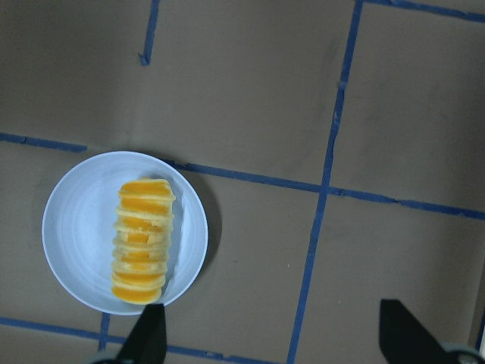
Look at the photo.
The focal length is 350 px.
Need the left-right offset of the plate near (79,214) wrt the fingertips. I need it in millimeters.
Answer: It comes to 220 millimeters left.
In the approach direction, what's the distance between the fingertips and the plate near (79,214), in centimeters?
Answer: The plate near (79,214) is 27.7 centimeters ahead.
